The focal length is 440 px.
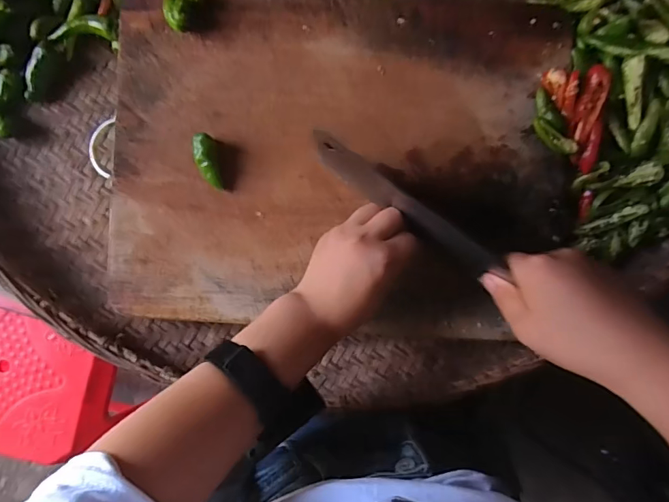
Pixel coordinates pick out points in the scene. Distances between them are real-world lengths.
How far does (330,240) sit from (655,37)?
31.1 cm

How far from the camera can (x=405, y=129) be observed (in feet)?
1.274

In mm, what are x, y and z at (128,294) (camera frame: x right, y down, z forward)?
(-183, 39, 389)

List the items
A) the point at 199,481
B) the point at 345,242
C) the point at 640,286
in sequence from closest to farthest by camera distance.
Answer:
1. the point at 199,481
2. the point at 345,242
3. the point at 640,286

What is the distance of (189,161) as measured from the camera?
1.274 feet

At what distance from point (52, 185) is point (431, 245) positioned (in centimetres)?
35.5

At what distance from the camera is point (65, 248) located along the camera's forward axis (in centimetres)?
41.3

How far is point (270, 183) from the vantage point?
391mm

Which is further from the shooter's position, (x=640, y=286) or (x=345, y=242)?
(x=640, y=286)

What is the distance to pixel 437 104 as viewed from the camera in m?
0.387

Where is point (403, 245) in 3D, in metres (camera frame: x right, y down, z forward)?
(0.051, -0.004, 0.326)

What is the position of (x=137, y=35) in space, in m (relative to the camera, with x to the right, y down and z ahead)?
(-0.169, -0.185, 0.382)

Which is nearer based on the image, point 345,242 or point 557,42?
point 345,242

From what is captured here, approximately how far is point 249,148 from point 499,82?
226 mm

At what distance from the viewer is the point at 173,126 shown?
1.273 feet

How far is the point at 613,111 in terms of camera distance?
38.0cm

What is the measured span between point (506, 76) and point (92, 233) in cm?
40.4

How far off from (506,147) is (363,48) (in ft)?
0.500

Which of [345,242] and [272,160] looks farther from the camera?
[272,160]

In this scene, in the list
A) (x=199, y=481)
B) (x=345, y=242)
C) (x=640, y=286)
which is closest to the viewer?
(x=199, y=481)

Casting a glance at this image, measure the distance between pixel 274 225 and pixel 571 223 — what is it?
0.269 meters

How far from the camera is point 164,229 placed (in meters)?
0.387

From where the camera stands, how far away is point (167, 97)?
15.18 inches
